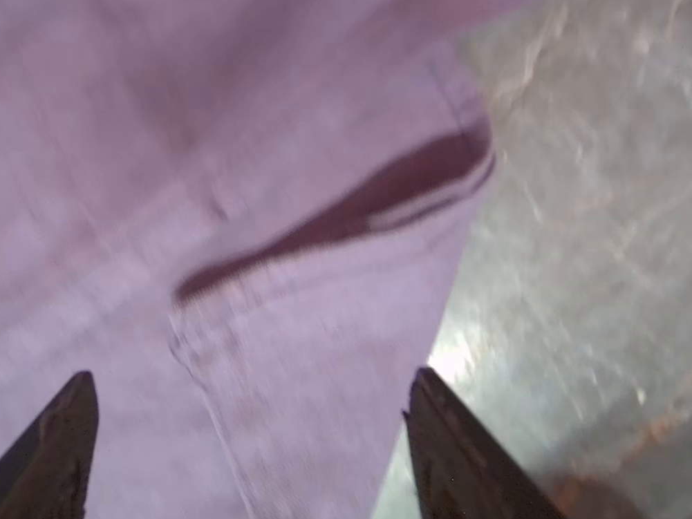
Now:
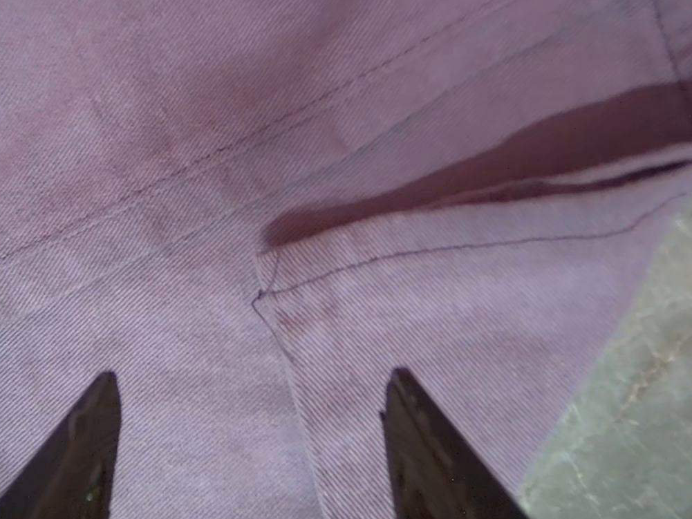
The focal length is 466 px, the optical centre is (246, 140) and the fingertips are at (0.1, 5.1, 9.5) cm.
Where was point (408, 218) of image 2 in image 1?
[278, 263]
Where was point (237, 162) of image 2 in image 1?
[147, 241]
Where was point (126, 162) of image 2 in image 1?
[62, 254]
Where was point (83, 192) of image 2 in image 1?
[32, 283]
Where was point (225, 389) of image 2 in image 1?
[162, 420]
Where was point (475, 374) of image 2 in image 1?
[346, 375]
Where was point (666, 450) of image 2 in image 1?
[503, 410]
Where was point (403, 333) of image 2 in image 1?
[290, 353]
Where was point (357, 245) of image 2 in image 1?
[244, 291]
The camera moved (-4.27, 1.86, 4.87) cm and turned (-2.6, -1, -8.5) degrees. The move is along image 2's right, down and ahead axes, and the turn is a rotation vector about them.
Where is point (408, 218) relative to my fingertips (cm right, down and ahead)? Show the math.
Match in image 1: (278, 263)
Lens distortion: small
With the camera's turn undone = (278, 263) rotated by (2.6, 1, 8.5) degrees = (269, 245)
Disparity in x = 269 - 408 = -139 px
Pixels from centre = 269 - 246 = 23 px
Depth = (focal length * move right - pixels from centre * move ahead) / disparity = (466 * (-4.27) - 23 * 4.87) / (-139) = (-1989.82 - 112.01) / (-139) = -2101.83 / (-139) = 15.1 cm
Right of the camera = (x - centre x) * depth / focal length = (408 - 246) * 15.1 / 466 = 5.2 cm
Down from the camera = (y - centre y) * depth / focal length = (218 - 140) * 15.1 / 466 = 2.5 cm
From the fingertips = (right, down, depth) - fingertips = (5.2, 2.5, 15.1) - (0.1, 5.1, 9.5) = (5.1, -2.6, 5.6) cm
If I closed now, would that point be between the fingertips? no
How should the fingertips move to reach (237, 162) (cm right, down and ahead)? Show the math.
Match in image 1: (147, 241)
Lens distortion: small
With the camera's turn undone = (147, 241) rotated by (2.6, 1, 8.5) degrees = (144, 204)
Disparity in x = 144 - 237 = -93 px
Pixels from centre = 144 - 246 = -102 px
Depth = (focal length * move right - pixels from centre * move ahead) / disparity = (466 * (-4.27) - (-102) * 4.87) / (-93) = (-1989.82 - (-496.74)) / (-93) = -1493.08 / (-93) = 16.1 cm
Right of the camera = (x - centre x) * depth / focal length = (237 - 246) * 16.1 / 466 = -0.3 cm
Down from the camera = (y - centre y) * depth / focal length = (162 - 140) * 16.1 / 466 = 0.8 cm
From the fingertips = (right, down, depth) - fingertips = (-0.3, 0.8, 16.1) - (0.1, 5.1, 9.5) = (-0.4, -4.3, 6.6) cm
If I closed now, would that point be between the fingertips? no
